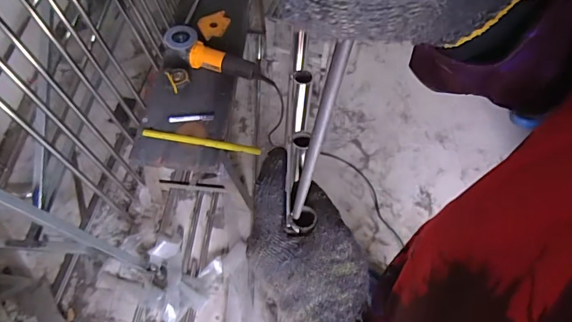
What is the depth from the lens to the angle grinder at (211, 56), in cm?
122.4
